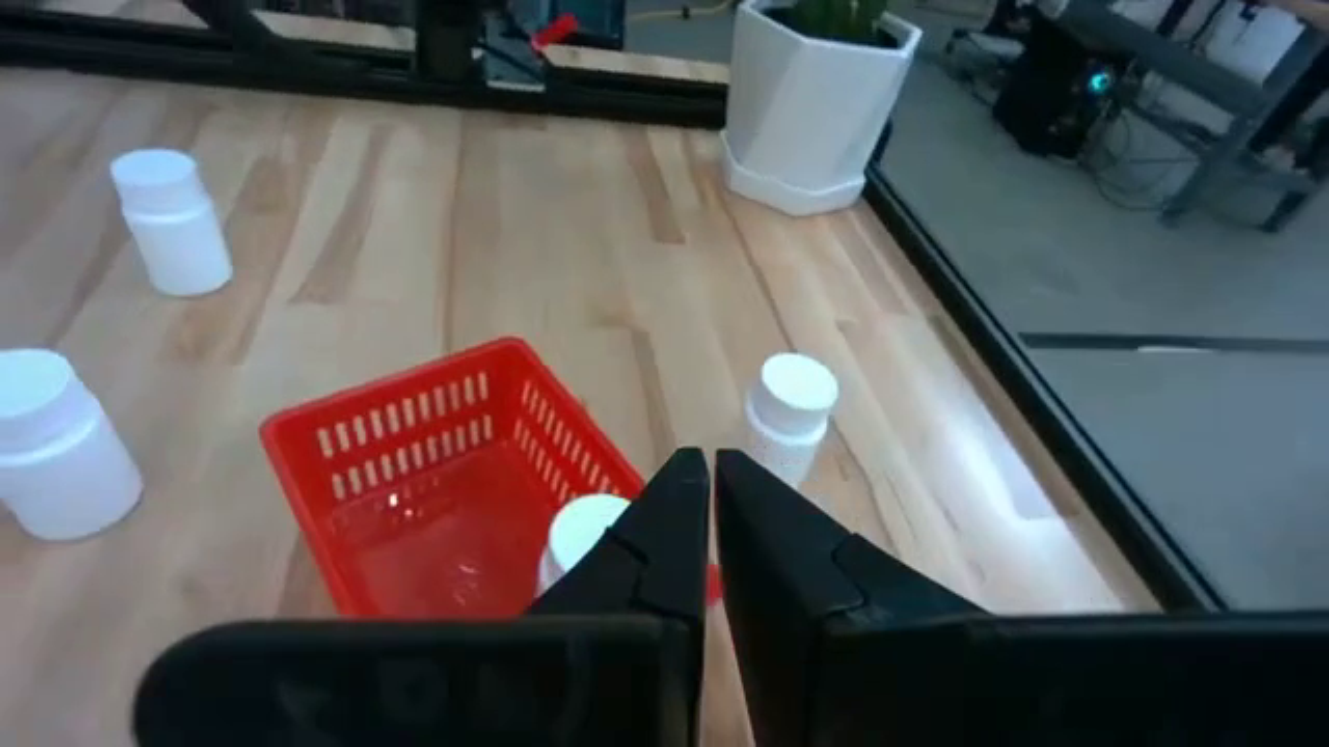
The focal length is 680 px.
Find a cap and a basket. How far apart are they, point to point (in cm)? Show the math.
Cap: pixel (796, 393), depth ~ 29.8 cm
Basket: pixel (430, 463), depth ~ 31.4 cm
Difference in the image plane ~ 16.9 cm
Depth difference = 31.4 - 29.8 = 1.6 cm
Distance = sqrt(difference in the image plane**2 + depth difference**2) = sqrt(16.9**2 + 1.6**2) = 17.0 cm
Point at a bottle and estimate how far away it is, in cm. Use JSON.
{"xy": [71, 480], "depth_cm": 24.9}
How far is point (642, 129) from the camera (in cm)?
63.5
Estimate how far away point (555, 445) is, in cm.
30.2
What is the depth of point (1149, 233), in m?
2.775
